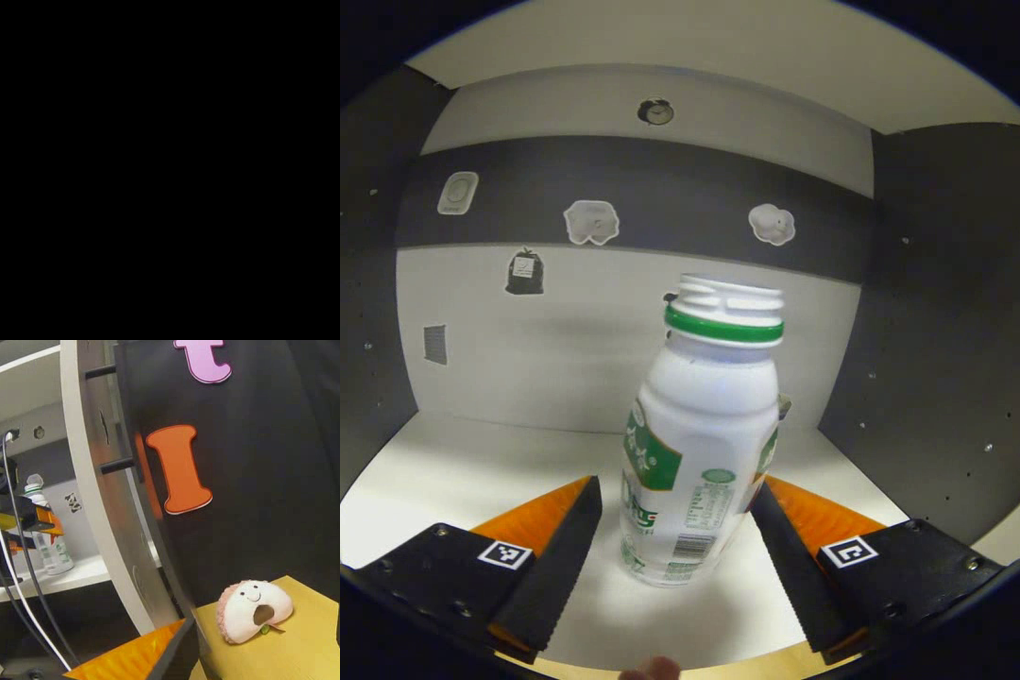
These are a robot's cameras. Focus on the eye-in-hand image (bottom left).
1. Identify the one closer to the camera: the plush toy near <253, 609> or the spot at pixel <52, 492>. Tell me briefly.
The plush toy near <253, 609>, I think.
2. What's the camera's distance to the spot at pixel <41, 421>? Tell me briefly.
Roughly 31.0 inches from the viewpoint.
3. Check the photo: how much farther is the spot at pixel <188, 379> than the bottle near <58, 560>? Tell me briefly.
by 15.1 inches
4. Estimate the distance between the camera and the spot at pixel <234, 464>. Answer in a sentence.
I'd say 38.7 inches.
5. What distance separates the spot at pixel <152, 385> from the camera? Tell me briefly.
Around 38.7 inches.
